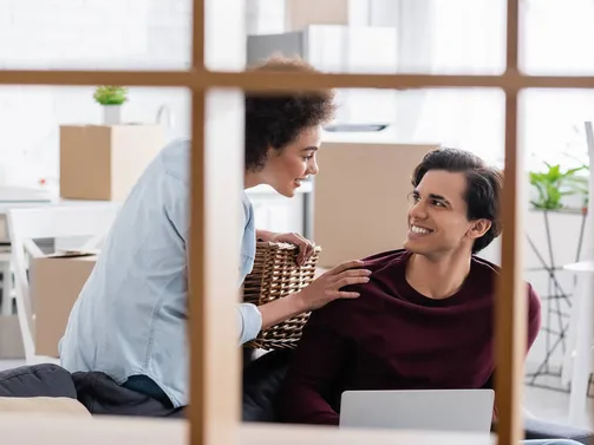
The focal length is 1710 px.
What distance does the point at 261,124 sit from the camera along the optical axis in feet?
11.9

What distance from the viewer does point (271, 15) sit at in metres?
9.20

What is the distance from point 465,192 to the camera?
3966 millimetres

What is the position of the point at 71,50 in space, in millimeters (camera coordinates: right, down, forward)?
(-1171, -895, 8865)

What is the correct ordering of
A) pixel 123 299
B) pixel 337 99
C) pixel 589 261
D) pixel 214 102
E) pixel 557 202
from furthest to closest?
pixel 557 202, pixel 589 261, pixel 337 99, pixel 123 299, pixel 214 102

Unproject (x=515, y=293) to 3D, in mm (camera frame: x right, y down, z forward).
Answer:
(129, 42, 1010)

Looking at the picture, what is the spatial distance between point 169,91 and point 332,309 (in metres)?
5.74

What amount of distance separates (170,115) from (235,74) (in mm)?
7985

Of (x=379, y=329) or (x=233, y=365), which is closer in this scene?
(x=233, y=365)

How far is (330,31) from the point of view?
8.37m

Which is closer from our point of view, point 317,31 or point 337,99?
point 337,99

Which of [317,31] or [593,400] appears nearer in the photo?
[593,400]

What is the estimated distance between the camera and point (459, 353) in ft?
11.9

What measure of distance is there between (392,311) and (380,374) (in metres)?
0.16

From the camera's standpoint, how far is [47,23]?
345 inches

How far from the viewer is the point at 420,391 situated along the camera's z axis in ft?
9.73

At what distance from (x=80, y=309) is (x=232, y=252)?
2188mm

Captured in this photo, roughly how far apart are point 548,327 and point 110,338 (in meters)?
4.34

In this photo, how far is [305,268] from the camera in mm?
3842

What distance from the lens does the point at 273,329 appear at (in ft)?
12.2

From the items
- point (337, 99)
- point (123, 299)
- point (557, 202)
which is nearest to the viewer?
point (123, 299)

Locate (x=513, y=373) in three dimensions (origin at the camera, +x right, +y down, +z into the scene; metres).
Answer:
(0.13, 0.09, 1.01)

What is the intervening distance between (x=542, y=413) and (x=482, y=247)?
7.62 ft
